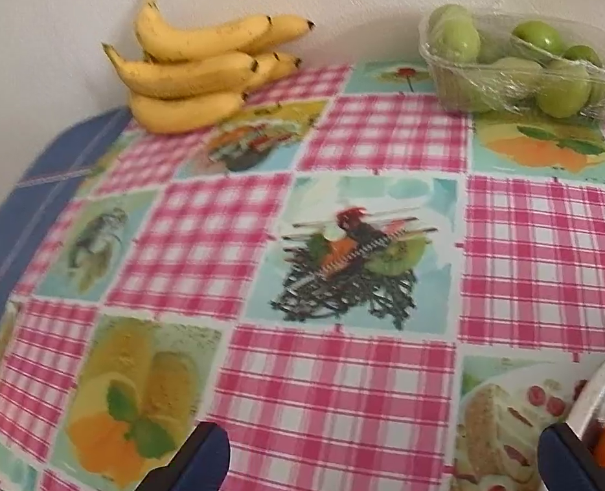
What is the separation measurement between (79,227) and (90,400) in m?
0.200

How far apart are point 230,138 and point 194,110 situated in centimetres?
6.1

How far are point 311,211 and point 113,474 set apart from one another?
206mm

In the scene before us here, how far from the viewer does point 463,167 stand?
25.4 centimetres

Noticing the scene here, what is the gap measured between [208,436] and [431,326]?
13.0cm

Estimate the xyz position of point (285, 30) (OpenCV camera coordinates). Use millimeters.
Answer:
(-28, -229, 379)

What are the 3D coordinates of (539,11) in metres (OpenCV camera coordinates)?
(0.217, -0.254, 0.300)

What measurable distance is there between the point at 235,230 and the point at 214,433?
0.188 metres

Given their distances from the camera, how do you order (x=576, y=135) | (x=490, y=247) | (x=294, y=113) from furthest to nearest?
(x=294, y=113), (x=576, y=135), (x=490, y=247)

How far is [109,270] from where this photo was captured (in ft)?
0.976

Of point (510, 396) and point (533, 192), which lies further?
point (533, 192)

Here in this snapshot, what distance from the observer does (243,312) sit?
0.748 ft

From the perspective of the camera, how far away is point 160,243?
29.5cm

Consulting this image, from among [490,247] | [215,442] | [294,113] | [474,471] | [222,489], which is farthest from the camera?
[294,113]

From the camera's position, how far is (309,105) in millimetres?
370

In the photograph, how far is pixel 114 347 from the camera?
9.57 inches

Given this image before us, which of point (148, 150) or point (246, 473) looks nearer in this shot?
point (246, 473)

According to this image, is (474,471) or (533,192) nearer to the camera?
(474,471)

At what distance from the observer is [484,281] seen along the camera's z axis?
195mm

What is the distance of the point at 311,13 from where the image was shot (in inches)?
15.32

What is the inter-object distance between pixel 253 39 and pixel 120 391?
336 millimetres

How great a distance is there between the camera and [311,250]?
0.244 meters

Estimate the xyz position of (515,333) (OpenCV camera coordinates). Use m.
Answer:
(0.103, 0.041, 0.170)
